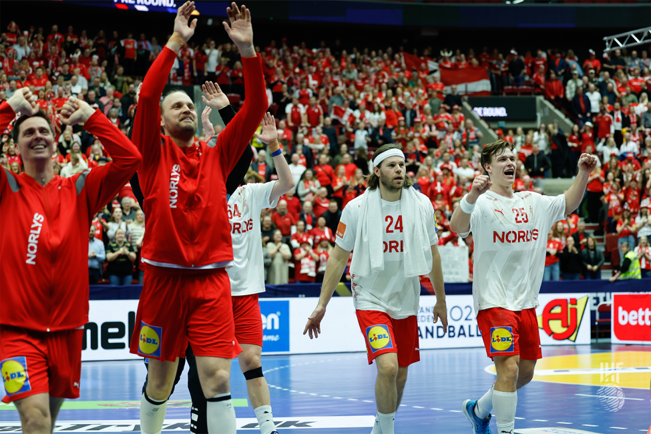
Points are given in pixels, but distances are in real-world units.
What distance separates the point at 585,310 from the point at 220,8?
1578 centimetres

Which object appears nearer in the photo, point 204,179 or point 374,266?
point 204,179

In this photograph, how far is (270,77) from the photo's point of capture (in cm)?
2447

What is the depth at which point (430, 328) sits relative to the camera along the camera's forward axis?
16.1 m

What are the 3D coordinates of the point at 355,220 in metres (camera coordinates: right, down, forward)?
(0.27, 0.03, 6.68)

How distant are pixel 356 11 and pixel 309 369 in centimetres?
1881

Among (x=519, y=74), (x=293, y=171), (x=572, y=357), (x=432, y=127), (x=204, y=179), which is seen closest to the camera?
(x=204, y=179)

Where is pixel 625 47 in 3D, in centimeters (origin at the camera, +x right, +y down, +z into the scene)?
(1199, -676, 2939)

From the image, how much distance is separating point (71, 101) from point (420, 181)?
15275 mm

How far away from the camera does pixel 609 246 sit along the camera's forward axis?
19.9 meters

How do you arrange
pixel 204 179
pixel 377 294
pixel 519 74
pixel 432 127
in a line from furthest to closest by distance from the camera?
pixel 519 74 → pixel 432 127 → pixel 377 294 → pixel 204 179

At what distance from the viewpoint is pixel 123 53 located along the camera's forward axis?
76.9 ft

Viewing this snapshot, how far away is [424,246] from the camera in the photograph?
6.51 m

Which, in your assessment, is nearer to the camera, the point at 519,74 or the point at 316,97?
the point at 316,97

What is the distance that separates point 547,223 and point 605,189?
1584 centimetres

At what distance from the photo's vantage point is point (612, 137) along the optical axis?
2400cm

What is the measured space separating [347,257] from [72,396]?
9.82 feet

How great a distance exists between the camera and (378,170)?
22.1 feet

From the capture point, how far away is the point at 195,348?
4684 mm

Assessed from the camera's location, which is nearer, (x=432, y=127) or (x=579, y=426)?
(x=579, y=426)

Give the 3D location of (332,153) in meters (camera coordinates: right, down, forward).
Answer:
(0.21, -1.81, 20.88)

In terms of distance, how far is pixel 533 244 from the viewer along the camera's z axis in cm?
672

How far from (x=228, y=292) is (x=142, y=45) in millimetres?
20680
